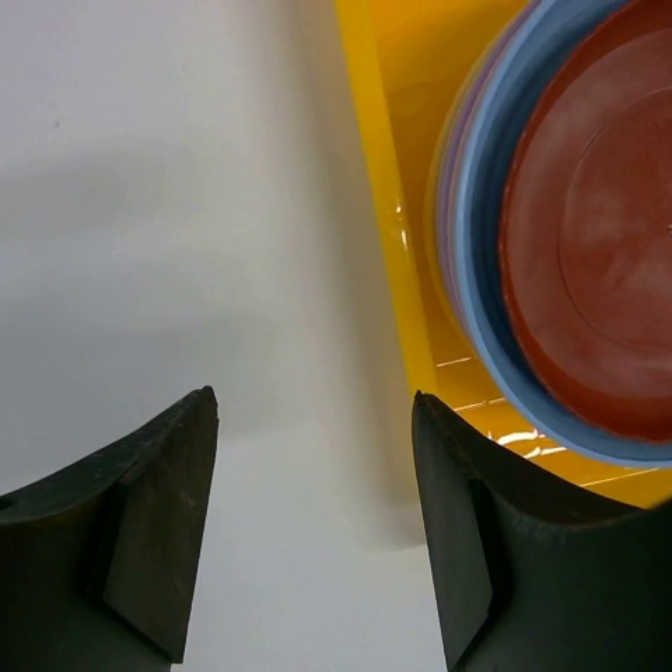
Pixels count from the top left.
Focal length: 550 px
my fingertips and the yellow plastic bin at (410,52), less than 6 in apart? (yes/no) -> no
